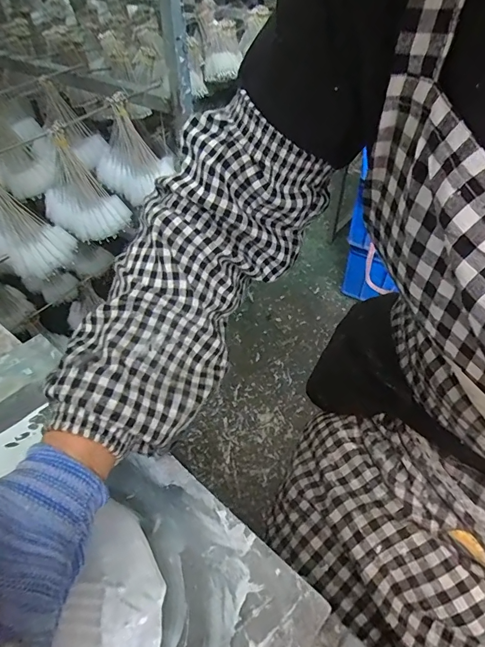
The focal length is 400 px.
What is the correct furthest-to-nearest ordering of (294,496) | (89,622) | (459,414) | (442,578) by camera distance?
(294,496)
(442,578)
(459,414)
(89,622)

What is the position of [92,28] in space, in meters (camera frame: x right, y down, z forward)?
(-0.431, -0.846, 1.154)

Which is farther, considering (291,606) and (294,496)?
(294,496)

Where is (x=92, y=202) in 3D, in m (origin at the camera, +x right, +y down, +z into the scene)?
(-0.290, -0.232, 0.775)

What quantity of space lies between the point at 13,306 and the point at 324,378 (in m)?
0.945

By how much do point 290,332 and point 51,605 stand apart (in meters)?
1.174

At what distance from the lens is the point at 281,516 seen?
0.395m

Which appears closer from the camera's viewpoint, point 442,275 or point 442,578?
point 442,275

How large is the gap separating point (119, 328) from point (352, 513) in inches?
9.81

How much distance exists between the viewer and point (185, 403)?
0.272m

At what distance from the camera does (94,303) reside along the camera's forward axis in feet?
3.551

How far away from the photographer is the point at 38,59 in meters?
0.944

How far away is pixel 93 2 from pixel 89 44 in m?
0.546

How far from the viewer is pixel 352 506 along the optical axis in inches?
13.72

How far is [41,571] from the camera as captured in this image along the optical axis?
175mm

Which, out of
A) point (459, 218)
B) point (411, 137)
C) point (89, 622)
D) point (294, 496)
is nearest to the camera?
point (459, 218)

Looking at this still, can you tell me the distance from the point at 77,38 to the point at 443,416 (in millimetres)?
1217

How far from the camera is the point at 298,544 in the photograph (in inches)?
14.24

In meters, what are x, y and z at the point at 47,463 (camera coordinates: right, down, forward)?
(-0.106, 0.076, 0.219)

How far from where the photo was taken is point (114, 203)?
0.785 m

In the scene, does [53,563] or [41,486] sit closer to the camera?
[53,563]

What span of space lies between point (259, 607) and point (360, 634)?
0.139 meters

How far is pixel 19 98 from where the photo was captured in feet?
3.441
